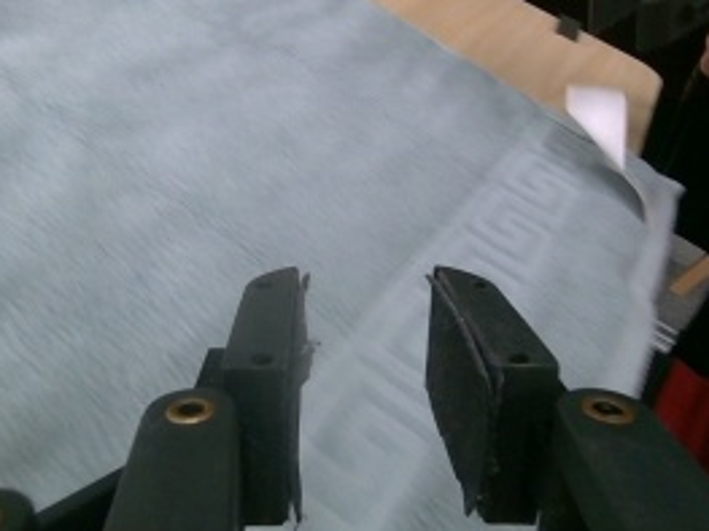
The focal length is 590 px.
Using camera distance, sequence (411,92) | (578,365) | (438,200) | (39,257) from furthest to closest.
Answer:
(411,92), (438,200), (578,365), (39,257)

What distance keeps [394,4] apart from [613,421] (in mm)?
433

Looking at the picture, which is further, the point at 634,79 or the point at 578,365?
the point at 634,79

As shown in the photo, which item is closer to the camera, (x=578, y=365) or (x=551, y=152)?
(x=578, y=365)

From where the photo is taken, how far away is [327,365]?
201 millimetres

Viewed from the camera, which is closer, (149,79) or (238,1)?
(149,79)

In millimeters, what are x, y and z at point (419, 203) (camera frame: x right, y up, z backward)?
(29, 28, -272)

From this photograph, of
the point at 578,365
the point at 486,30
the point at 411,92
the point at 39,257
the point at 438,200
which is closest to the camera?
the point at 39,257

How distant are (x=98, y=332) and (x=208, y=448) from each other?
0.428ft

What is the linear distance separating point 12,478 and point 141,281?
0.072 metres

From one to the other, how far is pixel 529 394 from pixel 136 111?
22.6cm

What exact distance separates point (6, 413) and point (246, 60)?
0.215 meters

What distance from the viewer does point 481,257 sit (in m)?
0.261

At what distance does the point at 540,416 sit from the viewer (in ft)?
0.249

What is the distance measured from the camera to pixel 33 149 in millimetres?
215

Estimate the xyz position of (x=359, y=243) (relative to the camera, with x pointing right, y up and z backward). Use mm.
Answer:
(2, 9, -243)

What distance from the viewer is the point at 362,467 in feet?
0.593

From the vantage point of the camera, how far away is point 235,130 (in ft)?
0.864

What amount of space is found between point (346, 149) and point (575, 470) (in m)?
0.232

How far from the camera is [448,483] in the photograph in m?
0.188

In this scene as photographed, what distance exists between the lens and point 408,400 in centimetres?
20.3

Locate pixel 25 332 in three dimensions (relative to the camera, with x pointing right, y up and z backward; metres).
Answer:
(-0.098, -0.020, -0.166)

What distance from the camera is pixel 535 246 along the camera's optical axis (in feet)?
0.911
